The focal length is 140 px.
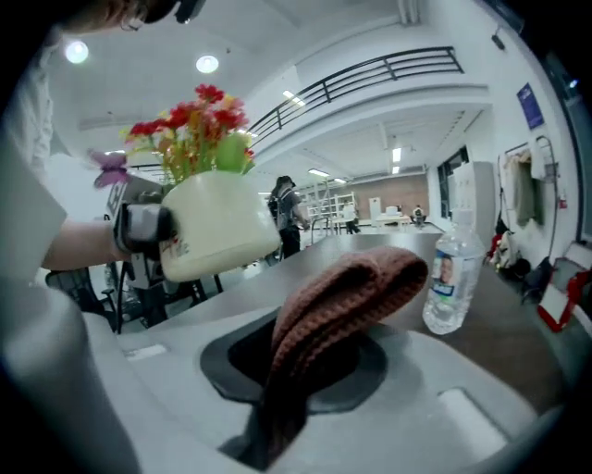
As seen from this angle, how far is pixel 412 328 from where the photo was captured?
18.9 centimetres

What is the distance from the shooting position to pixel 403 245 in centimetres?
61.6

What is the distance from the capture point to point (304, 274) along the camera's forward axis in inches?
20.26

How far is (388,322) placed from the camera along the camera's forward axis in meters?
0.224

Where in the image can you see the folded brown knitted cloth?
(341, 296)
